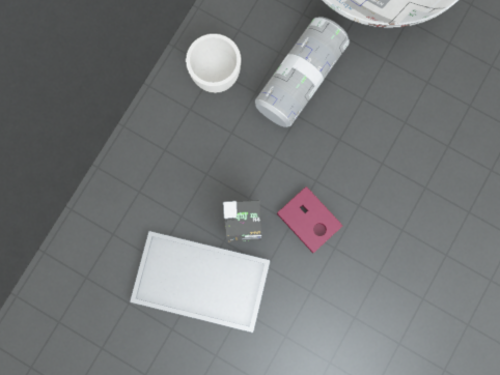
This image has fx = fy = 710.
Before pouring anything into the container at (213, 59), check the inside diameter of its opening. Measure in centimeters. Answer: 5.7 centimeters
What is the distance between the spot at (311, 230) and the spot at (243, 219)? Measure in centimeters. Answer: 11.5 centimeters
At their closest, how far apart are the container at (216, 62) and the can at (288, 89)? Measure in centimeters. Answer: 3.5 centimeters
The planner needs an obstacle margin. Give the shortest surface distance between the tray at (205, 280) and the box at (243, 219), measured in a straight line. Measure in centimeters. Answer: 1.0 centimeters
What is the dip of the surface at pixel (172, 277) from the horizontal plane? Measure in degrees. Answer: 0°
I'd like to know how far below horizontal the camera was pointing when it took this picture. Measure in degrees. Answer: 82°
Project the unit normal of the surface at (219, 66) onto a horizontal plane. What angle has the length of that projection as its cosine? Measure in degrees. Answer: 90°
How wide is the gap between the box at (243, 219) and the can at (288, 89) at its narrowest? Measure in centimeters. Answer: 10.4 centimeters
